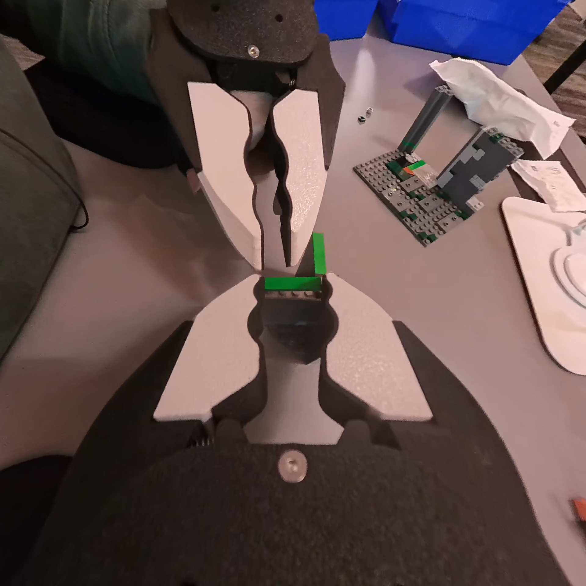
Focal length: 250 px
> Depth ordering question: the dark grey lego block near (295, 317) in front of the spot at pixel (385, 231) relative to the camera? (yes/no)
Yes
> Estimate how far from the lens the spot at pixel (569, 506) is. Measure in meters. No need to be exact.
Approx. 0.19 m
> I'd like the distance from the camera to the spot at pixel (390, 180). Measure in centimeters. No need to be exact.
Approx. 30 cm
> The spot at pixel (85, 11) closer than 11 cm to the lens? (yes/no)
No
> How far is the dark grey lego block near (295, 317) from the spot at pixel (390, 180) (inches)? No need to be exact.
Approx. 9 in
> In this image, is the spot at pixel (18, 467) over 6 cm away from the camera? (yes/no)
Yes
